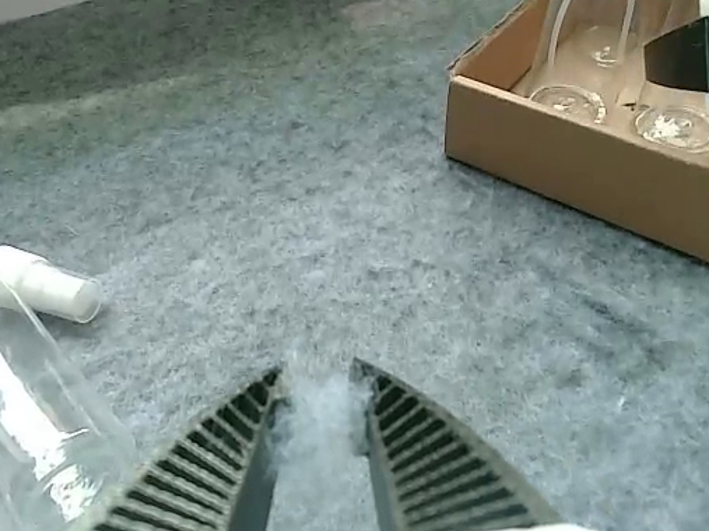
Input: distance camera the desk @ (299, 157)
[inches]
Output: 11.7 in
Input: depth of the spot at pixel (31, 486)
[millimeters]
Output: 194 mm
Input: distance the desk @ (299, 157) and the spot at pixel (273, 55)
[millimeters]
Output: 90 mm
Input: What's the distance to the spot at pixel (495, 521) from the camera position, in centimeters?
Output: 8.8 cm
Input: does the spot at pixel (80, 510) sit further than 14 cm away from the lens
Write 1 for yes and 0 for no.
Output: 1
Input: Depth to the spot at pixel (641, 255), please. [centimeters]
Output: 25.3 cm
